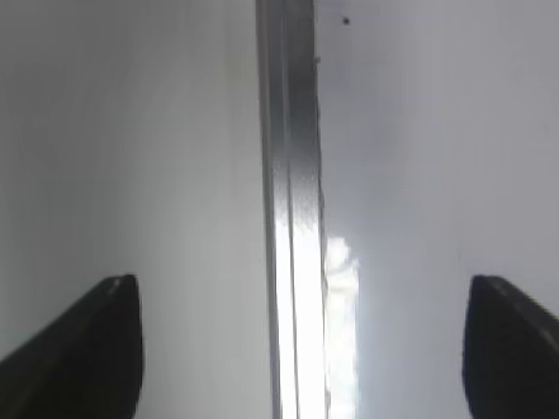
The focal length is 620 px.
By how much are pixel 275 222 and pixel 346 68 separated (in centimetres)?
5.9

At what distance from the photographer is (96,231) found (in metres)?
0.224

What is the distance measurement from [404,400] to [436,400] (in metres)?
0.012

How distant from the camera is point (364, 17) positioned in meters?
0.211

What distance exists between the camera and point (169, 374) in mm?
235

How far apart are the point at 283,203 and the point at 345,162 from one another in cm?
2.6

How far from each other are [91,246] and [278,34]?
0.100 m

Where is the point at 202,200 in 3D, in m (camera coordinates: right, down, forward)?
(-0.028, -0.003, 0.224)

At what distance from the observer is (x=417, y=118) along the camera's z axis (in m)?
0.219

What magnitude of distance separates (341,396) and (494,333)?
141 mm

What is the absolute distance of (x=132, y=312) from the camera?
115 millimetres

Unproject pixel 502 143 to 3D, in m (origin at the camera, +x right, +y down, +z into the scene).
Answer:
(0.080, -0.024, 0.222)

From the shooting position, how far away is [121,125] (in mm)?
217

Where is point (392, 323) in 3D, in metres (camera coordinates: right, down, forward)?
(0.041, 0.041, 0.232)

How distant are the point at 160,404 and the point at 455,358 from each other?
0.110 m

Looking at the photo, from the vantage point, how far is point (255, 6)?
0.695 feet

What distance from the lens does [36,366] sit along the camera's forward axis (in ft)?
0.286

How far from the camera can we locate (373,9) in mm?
211
